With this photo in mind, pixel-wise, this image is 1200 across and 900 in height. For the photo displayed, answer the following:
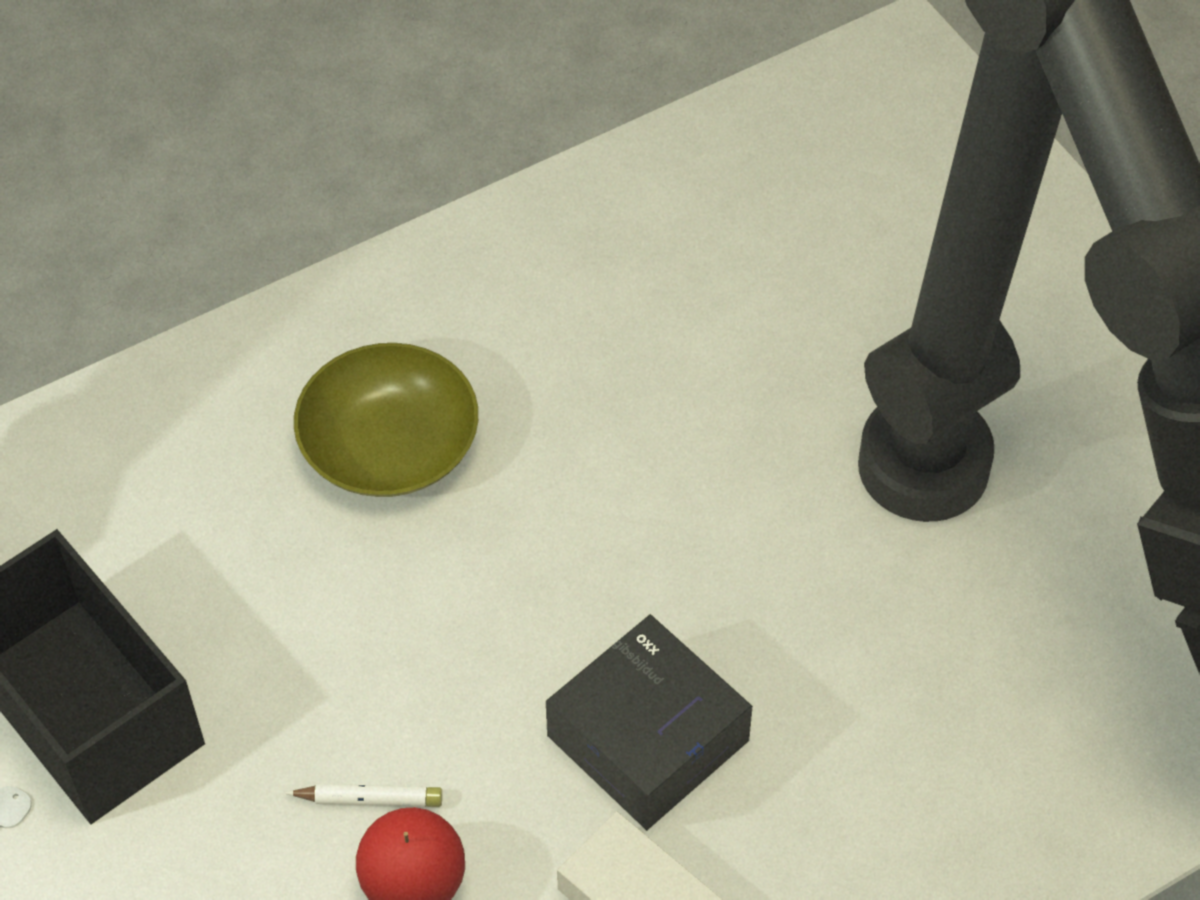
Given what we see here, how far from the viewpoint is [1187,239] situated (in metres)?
1.180

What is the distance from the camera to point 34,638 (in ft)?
5.164

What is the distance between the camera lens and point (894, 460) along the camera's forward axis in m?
1.610

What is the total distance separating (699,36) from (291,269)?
0.604 meters

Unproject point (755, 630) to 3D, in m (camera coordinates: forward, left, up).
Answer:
(1.578, -0.101, -0.117)

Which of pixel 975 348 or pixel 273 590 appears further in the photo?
pixel 273 590

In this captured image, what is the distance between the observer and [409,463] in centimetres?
164.8

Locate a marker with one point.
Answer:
[371,795]

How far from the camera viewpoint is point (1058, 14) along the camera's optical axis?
120.0cm

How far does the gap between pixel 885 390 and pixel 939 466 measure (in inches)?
3.15

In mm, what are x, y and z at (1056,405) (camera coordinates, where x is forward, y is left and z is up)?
(1678, -316, 31)

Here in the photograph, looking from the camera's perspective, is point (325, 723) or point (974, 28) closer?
point (325, 723)

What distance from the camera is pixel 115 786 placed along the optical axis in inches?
58.72

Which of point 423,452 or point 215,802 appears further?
point 423,452

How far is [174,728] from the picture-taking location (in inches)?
58.80

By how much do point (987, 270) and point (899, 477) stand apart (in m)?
0.227

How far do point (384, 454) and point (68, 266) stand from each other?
1.266 meters

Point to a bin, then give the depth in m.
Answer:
(87,681), 1.556 m

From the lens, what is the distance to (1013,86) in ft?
4.190
